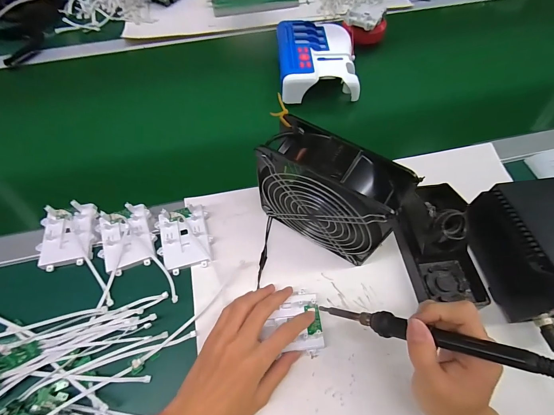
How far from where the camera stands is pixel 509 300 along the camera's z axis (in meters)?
0.325

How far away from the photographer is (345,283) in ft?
1.191

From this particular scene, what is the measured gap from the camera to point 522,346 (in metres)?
0.329

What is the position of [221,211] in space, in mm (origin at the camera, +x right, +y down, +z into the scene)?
(-79, 6, 410)

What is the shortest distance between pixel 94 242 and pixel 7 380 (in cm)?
16.2

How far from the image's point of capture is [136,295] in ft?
1.162

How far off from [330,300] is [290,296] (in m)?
0.051

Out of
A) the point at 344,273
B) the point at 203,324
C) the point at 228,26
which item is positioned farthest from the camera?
the point at 228,26

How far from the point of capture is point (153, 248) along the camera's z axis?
1.225 ft

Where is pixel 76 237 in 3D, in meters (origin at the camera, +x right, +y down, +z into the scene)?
(-0.262, 0.039, 0.378)

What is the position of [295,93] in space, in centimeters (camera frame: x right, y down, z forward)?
(3.2, -19.2, 48.7)

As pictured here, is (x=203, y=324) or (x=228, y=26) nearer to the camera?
(x=203, y=324)

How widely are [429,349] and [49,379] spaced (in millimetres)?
368

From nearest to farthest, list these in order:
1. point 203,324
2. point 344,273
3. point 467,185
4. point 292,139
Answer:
point 292,139 → point 203,324 → point 344,273 → point 467,185

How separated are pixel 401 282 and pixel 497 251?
4.36 inches

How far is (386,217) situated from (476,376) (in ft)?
0.447

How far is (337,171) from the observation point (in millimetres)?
260

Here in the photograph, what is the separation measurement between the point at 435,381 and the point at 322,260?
18.0cm

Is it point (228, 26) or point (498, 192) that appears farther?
point (228, 26)

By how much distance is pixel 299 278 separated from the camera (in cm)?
37.0

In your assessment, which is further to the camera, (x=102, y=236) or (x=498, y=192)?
(x=102, y=236)

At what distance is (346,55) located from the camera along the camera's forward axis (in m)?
0.510

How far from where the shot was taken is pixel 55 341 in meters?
0.318
